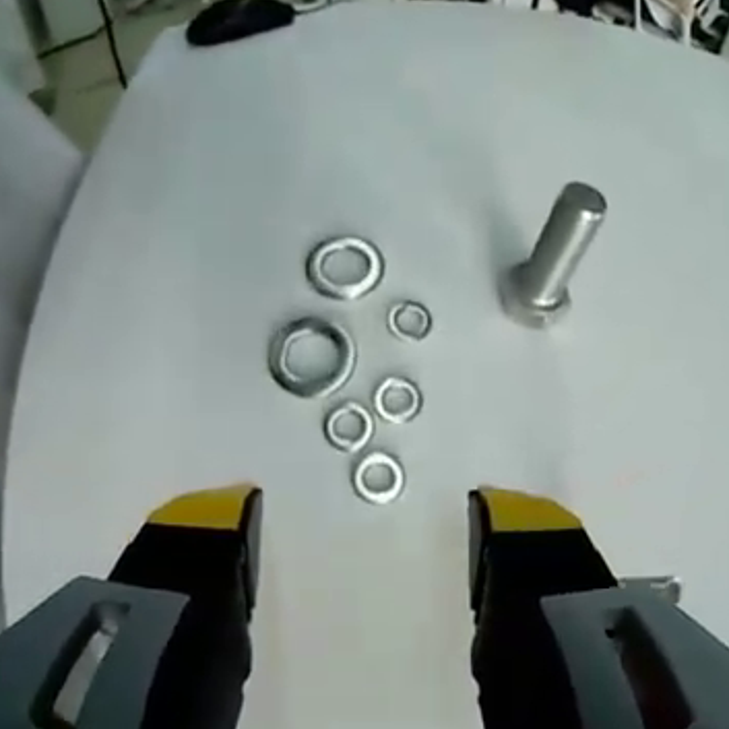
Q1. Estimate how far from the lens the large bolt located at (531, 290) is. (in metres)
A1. About 0.172 m.

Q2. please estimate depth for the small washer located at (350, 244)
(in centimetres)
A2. 20.8 cm from the camera.

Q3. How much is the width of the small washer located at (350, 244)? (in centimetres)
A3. My estimate is 3.5 cm.

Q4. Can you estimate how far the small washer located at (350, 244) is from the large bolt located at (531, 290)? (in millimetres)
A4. Roughly 87 mm in a straight line.

